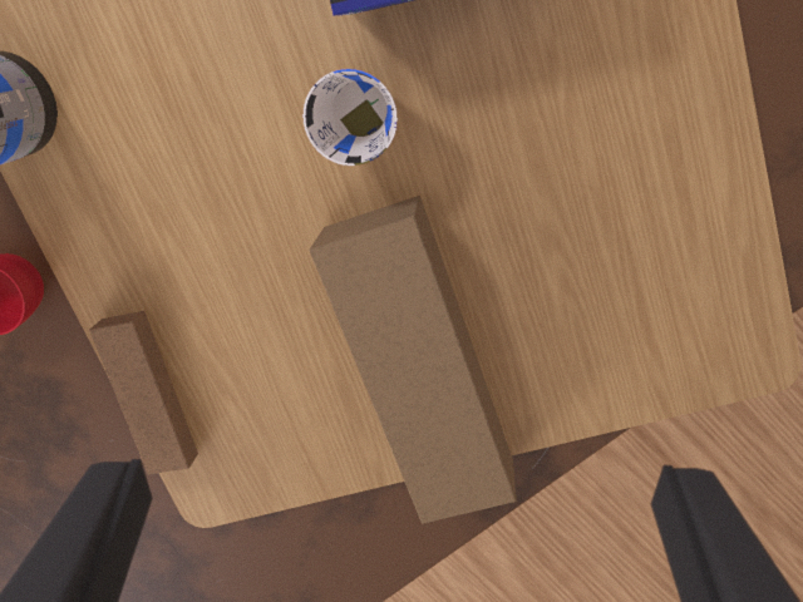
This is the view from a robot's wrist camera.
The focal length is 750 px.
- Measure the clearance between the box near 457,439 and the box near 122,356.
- 138mm
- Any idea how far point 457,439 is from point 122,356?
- 227mm
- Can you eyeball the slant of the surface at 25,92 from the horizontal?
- 90 degrees
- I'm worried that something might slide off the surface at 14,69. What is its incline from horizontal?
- 90 degrees
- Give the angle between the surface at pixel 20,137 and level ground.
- 90 degrees
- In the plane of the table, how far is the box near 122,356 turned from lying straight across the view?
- 77 degrees
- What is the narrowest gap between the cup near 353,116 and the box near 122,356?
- 178mm
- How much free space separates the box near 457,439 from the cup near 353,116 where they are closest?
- 35mm
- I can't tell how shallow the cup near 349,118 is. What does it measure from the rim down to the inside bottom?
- 38mm
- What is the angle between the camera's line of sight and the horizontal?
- 68 degrees
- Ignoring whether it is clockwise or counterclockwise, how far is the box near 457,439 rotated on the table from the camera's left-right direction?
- 70 degrees
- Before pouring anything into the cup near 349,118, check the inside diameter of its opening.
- 49mm
